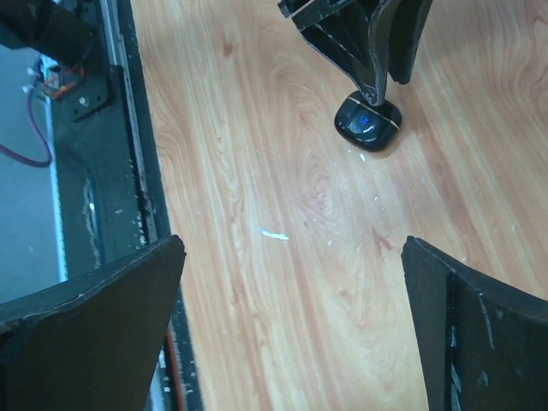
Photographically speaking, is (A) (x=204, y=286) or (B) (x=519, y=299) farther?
(A) (x=204, y=286)

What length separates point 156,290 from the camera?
12.7cm

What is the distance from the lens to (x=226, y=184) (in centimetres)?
37.2

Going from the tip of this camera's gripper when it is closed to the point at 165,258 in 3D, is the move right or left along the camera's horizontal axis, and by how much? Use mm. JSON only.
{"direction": "left", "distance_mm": 44}

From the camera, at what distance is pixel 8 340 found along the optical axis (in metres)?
0.068

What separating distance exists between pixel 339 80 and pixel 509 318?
0.304 m

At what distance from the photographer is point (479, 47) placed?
28.4 centimetres

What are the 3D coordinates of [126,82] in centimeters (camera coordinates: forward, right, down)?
(46.5, -18.1, -15.2)

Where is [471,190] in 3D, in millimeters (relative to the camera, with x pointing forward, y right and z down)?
(271, 152, -12)

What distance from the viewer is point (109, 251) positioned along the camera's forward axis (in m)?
0.426

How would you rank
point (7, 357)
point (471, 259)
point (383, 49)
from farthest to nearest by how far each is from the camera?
point (471, 259), point (383, 49), point (7, 357)

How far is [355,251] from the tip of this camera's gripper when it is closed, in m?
0.167

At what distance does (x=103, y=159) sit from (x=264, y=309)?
0.274 meters

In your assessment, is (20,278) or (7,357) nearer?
(7,357)

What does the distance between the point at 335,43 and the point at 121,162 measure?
298mm

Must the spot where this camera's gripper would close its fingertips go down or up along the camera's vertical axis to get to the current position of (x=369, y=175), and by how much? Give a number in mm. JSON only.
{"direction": "up", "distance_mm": 43}

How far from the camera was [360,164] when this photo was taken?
12.36 inches

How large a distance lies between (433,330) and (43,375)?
9.8 cm

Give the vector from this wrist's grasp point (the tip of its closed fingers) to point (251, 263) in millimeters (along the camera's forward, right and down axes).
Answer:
(196, -26, 36)

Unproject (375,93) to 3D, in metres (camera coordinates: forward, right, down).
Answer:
(0.262, 0.074, -0.082)

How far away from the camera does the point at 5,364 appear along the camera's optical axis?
0.067 m

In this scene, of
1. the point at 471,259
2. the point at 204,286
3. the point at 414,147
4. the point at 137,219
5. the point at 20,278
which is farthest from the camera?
the point at 20,278

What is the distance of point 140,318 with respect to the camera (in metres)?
0.116

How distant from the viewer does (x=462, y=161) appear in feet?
0.908

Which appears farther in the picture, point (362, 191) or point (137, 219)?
point (137, 219)

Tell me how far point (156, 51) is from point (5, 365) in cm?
44.8

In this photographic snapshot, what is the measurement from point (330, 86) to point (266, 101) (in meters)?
0.066
